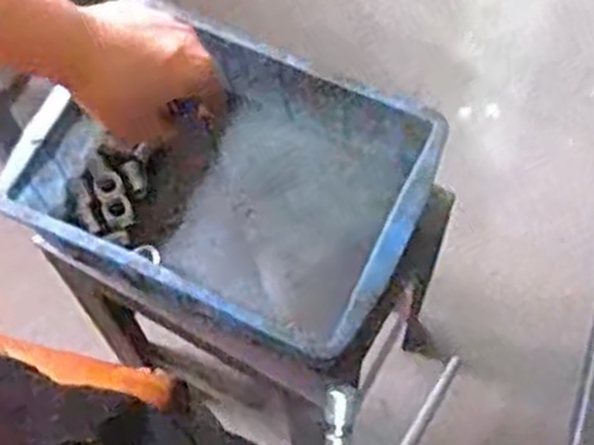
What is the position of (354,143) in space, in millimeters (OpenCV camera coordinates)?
(41, -57, 638)

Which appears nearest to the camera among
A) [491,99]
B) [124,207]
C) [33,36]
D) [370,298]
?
[33,36]

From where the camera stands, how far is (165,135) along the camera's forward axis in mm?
638

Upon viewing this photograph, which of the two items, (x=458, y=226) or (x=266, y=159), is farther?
(x=458, y=226)

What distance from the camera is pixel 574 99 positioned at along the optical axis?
1.020m

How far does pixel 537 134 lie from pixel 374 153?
453 mm

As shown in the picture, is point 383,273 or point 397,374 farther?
point 397,374

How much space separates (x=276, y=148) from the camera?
0.649 m

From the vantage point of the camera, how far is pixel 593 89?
1015 mm

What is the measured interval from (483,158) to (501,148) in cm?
2.4

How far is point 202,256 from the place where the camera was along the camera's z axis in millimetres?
624

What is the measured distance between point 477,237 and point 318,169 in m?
0.401

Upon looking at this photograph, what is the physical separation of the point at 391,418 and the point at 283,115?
424mm

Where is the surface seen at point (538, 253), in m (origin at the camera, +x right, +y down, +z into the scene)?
(0.259, 0.033, 0.941)

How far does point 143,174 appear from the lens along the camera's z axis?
0.630 metres

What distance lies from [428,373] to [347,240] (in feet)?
1.221

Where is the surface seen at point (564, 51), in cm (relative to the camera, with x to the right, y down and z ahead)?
(32.1, -20.5, 106.0)

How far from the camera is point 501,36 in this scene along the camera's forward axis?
43.65 inches

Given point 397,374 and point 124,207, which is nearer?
point 124,207

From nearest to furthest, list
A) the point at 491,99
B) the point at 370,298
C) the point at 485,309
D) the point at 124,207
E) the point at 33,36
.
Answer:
the point at 33,36 < the point at 370,298 < the point at 124,207 < the point at 485,309 < the point at 491,99

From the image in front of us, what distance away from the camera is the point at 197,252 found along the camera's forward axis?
62.6 centimetres

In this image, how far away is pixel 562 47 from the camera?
1064 mm

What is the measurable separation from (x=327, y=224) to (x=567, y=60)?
0.553 meters
